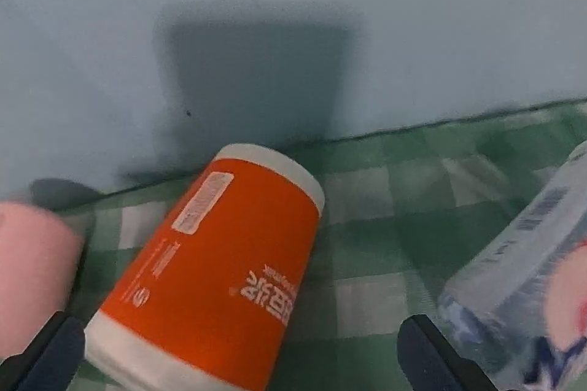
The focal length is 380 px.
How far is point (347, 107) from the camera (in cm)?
19.4
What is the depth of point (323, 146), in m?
0.218
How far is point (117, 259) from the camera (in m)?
0.243
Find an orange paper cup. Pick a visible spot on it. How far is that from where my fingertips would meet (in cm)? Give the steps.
Where the fingertips would meet: at (245, 315), depth ≈ 12.9 cm
Orange paper cup: at (188, 330), depth ≈ 12.5 cm
Ahead = object depth − fingertip depth = 12.5 − 12.9 = -0.4 cm
Right of the fingertips ≈ -2.0 cm
Down from the fingertips ≈ 0.5 cm
Straight-line distance = √(ahead² + right² + down²) = √((-0.4)² + (-2.0)² + 0.5²) = 2.1 cm
